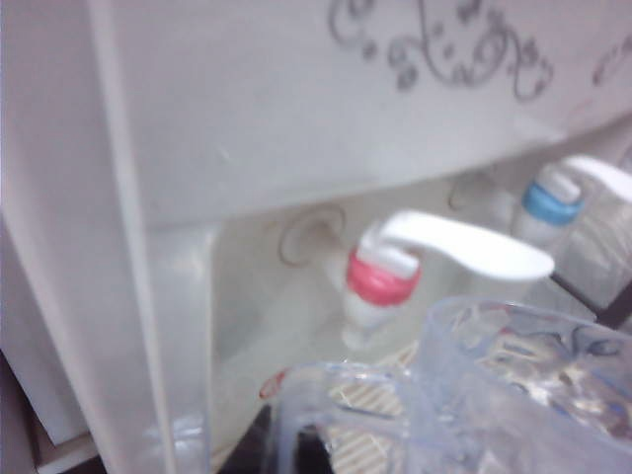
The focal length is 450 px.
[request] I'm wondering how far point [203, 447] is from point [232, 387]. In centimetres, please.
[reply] I get 6.6 centimetres.
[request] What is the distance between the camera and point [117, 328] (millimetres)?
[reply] 109 millimetres, roughly.
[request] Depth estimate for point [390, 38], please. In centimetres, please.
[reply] About 9.3 centimetres.
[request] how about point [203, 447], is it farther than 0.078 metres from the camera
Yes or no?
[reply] yes
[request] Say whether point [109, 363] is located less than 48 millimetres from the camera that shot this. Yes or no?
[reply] no
